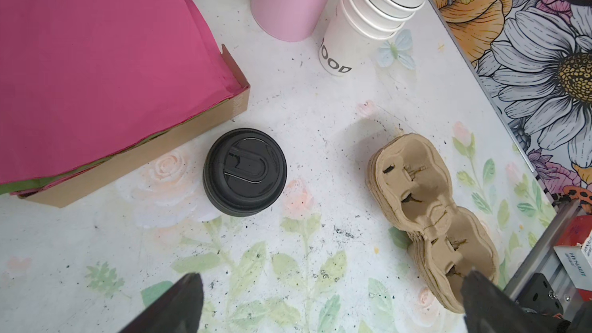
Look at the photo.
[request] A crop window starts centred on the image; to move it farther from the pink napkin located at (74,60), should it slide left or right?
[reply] right
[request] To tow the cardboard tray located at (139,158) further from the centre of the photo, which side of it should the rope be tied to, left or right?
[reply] left
